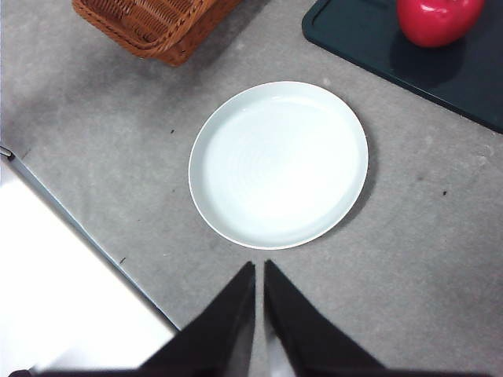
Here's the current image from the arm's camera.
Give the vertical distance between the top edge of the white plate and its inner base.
1.3 centimeters
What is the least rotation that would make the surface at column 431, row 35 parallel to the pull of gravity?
5 deg
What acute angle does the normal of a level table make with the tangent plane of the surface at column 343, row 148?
81 deg
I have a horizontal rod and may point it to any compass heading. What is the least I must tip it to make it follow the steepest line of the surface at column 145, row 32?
1 deg
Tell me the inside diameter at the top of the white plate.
17.6 centimeters
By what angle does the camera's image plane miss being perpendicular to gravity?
25 deg
